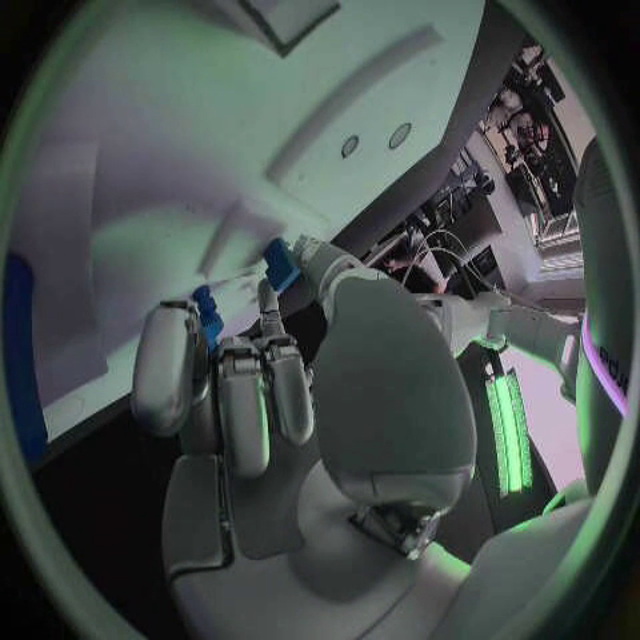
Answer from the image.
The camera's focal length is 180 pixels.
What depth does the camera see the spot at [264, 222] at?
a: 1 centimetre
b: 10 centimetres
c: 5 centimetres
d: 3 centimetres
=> b: 10 centimetres
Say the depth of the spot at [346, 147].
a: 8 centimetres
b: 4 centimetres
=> a: 8 centimetres
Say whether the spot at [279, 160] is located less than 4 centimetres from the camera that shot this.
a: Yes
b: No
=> b: No
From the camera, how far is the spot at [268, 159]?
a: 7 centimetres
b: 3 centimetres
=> a: 7 centimetres
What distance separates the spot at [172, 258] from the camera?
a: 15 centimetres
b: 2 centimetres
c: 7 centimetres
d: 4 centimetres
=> c: 7 centimetres
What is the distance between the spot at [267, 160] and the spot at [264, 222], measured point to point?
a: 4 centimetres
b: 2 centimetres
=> a: 4 centimetres
